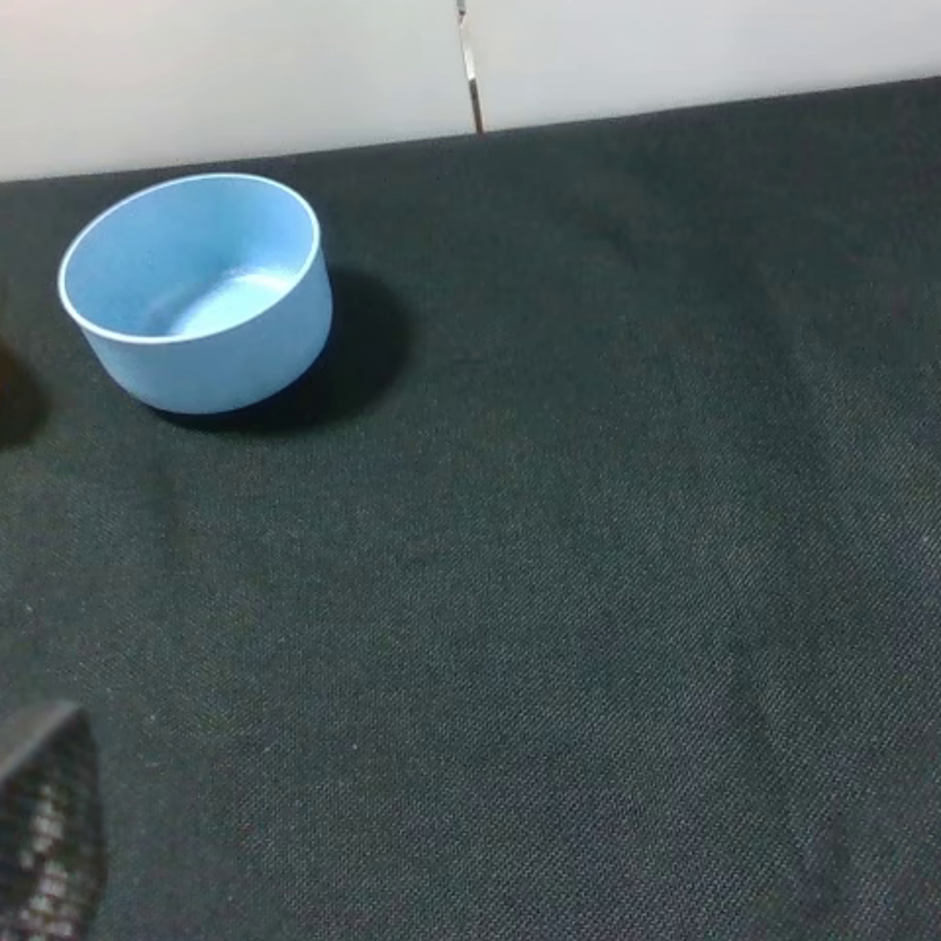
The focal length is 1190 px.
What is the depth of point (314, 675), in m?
0.437
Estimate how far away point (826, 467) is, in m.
0.479
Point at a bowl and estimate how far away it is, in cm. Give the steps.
Location: (212, 361)
Endpoints: (85, 337), (321, 253)
Span in pixels = √((321 - 85)² + (337 - 253)²) = 251 px
Physical span ≈ 9.9 cm
Depth = focal length × physical span / span in pixels = 1190 × 9.9 / 251 = 46.9 cm
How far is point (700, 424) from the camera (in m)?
0.499
